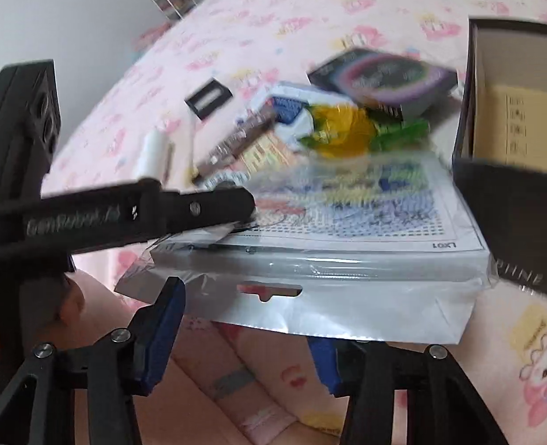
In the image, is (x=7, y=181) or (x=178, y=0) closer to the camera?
(x=7, y=181)

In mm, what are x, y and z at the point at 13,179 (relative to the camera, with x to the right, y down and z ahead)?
(-105, -17, 72)

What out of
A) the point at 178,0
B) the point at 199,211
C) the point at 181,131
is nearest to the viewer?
the point at 199,211

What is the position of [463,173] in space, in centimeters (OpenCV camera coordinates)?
(10.5, -2.5, 12.0)

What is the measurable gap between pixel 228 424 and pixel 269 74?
0.475 meters

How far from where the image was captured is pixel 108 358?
0.201 ft

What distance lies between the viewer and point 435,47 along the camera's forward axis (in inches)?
11.51

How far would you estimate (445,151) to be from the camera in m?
0.223

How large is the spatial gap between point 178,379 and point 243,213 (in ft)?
0.527

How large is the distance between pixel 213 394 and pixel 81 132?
985 millimetres

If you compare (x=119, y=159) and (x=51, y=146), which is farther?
(x=119, y=159)

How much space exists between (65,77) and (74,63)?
14.4 cm

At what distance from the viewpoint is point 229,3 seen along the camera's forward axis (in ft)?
2.639

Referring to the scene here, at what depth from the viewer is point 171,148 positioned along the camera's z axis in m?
0.402

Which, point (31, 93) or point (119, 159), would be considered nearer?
point (31, 93)

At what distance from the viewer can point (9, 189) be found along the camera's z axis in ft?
0.227

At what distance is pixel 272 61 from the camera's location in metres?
0.427

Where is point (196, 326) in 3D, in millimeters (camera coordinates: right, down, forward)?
(-71, 101, 241)

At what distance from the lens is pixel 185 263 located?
0.139 m

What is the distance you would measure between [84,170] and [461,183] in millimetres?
709

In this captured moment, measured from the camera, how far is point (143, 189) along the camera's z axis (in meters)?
0.084

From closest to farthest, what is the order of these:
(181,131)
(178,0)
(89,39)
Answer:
1. (181,131)
2. (89,39)
3. (178,0)

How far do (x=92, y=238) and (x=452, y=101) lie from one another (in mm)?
352
